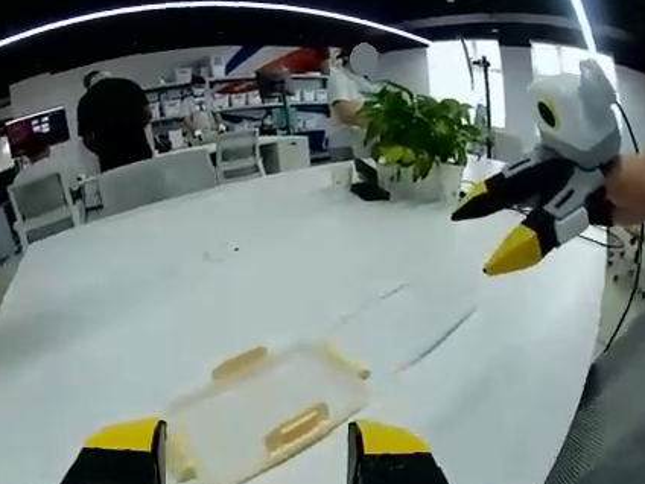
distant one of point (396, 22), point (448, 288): point (396, 22)
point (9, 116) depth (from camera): 308.0 cm
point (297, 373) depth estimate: 30.7 cm
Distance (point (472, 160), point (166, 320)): 178.1 cm
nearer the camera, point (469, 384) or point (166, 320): point (469, 384)
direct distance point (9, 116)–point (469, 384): 628.1 cm
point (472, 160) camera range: 167.5 cm
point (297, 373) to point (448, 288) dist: 26.9 cm
